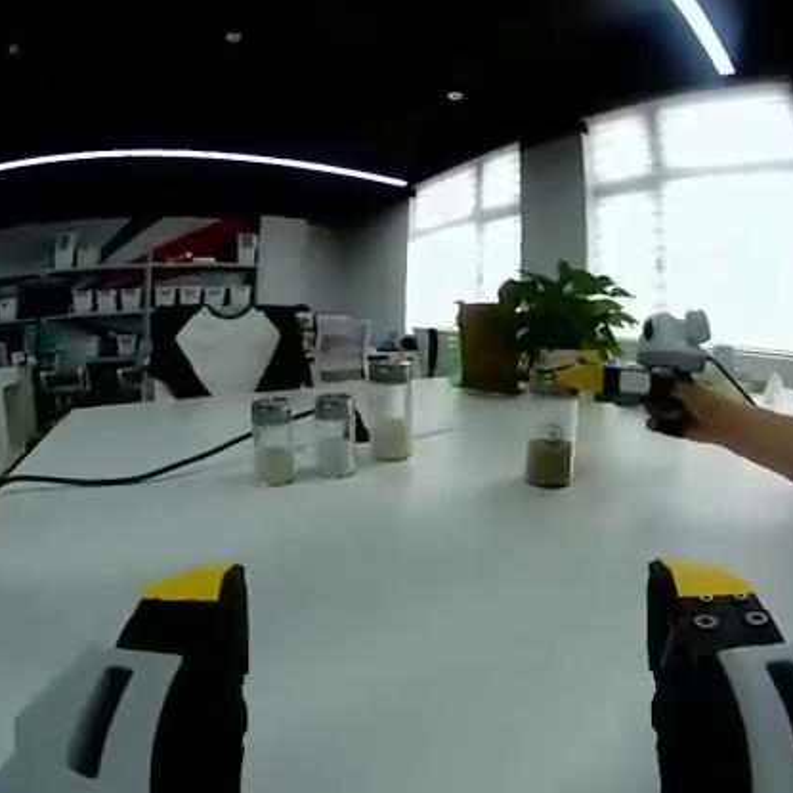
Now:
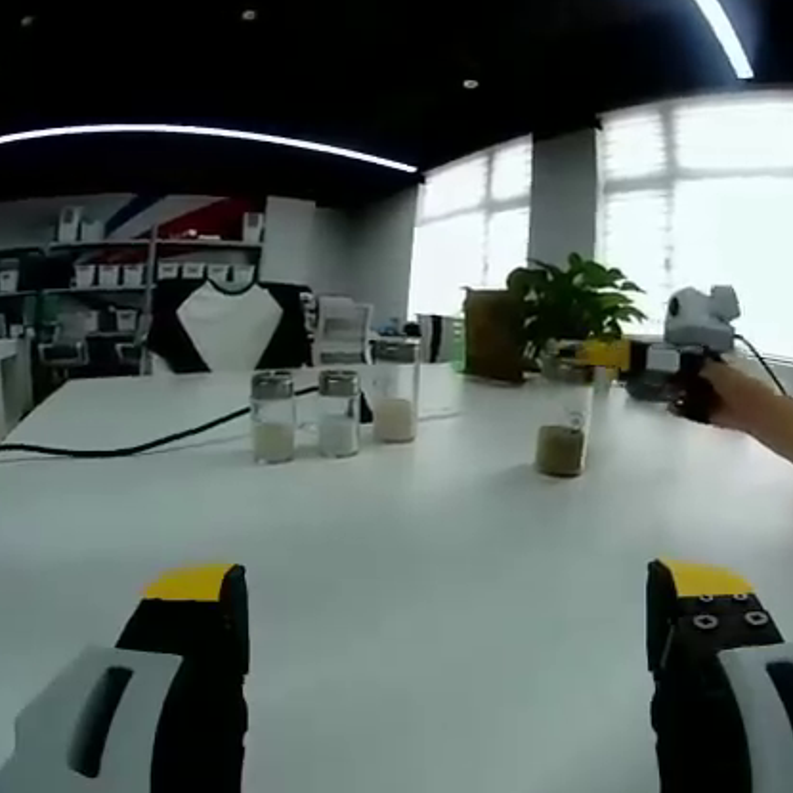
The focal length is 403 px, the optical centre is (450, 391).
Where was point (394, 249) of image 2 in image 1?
[388, 264]
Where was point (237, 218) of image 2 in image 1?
[232, 239]
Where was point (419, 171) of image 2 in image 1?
[409, 184]
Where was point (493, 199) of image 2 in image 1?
[484, 209]
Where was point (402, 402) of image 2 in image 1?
[396, 421]
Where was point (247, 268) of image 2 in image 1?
[243, 289]
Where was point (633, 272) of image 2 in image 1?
[623, 277]
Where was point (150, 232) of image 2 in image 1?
[145, 256]
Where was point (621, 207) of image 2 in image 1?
[611, 210]
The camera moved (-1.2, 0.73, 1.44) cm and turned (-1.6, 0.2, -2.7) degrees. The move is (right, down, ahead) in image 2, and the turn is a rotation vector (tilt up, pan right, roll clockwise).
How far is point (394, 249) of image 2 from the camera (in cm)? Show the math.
Same point in image 1: (388, 264)
Lens distortion: small
Without the rotation = (388, 264) rotated by (1.6, -0.2, 2.7) degrees = (392, 249)
Disparity in x = 392 - 394 = -2 px, too small to triangulate
Estimated depth ≈ 464.6 cm
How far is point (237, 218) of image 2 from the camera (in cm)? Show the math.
Same point in image 1: (232, 239)
Lens distortion: too large to triangulate
Estimated depth ≈ 438.8 cm
